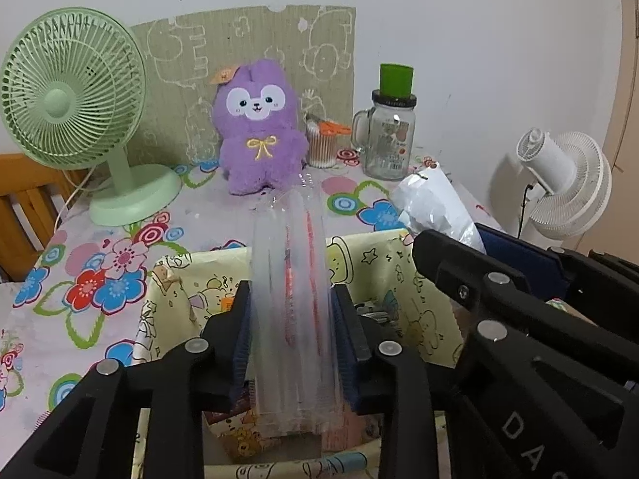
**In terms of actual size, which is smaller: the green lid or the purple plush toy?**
The green lid

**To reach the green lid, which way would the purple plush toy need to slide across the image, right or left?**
Right

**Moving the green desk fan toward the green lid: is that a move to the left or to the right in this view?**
Right

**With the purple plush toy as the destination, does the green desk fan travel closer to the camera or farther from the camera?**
Farther

